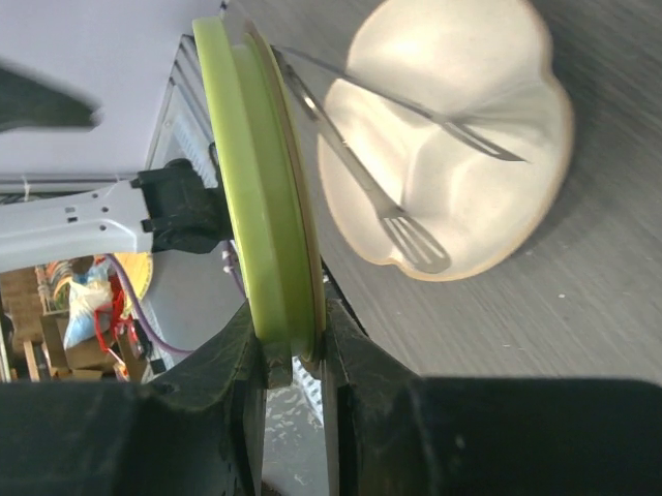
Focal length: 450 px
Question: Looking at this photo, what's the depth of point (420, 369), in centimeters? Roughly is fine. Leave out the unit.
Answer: 40

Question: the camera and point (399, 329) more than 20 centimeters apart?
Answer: yes

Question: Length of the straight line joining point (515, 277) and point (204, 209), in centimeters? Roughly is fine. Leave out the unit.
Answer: 30

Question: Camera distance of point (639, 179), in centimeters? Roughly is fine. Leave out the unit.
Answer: 27

